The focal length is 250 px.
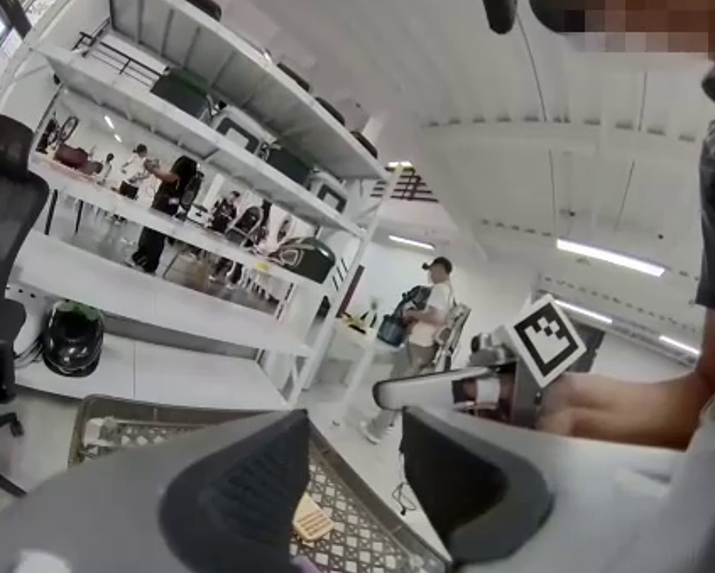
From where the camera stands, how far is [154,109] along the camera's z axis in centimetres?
67.7

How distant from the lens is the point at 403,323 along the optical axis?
2.335m

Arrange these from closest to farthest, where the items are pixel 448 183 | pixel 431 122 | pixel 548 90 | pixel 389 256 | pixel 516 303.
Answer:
pixel 548 90, pixel 431 122, pixel 448 183, pixel 516 303, pixel 389 256

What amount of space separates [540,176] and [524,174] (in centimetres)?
16.2

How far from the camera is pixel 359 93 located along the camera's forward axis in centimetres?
188.1

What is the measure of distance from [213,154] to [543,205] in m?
3.322

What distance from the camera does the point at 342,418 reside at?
202.6 centimetres

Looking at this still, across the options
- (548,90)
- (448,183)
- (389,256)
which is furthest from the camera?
(389,256)

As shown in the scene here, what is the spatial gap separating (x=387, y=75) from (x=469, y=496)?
2.665 metres

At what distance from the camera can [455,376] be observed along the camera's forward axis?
0.203 m

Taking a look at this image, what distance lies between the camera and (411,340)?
2.262 meters

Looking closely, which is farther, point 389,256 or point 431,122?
point 389,256

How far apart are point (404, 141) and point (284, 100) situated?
1.536 m

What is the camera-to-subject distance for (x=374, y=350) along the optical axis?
2033mm

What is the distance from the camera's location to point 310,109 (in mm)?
1127

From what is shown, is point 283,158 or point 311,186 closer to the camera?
point 283,158

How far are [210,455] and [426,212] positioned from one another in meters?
5.055

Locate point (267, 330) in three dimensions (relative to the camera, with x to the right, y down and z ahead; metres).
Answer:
(-0.603, 0.298, 1.634)

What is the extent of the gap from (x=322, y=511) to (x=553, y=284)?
5.853m

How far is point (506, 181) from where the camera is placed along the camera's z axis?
2577mm

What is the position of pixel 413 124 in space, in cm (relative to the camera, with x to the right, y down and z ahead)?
(57.6, -164.4, 229.4)

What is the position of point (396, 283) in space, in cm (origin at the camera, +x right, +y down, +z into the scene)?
(83.4, -7.3, 539.9)

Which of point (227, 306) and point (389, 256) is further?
point (389, 256)
